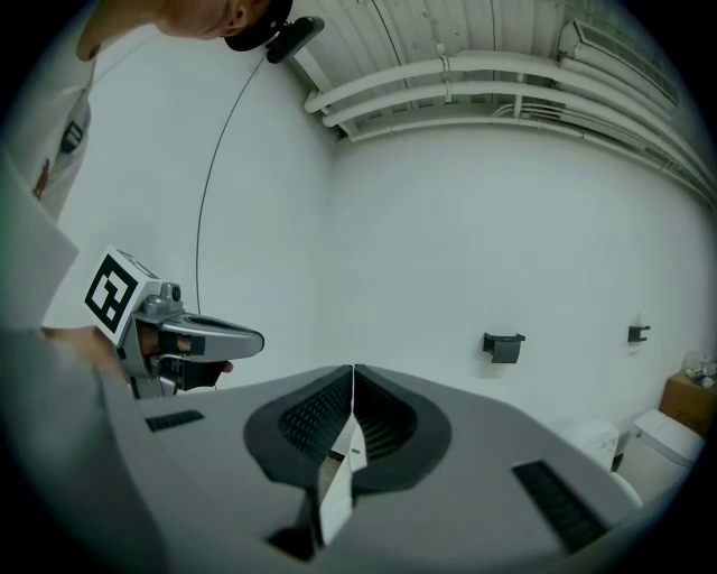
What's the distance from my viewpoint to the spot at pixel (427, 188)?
94 cm
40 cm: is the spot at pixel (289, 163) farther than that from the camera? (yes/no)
yes
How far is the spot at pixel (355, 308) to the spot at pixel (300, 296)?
35 cm
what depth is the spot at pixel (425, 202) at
94 cm
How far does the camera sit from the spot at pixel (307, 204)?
106 cm
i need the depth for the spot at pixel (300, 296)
103 cm
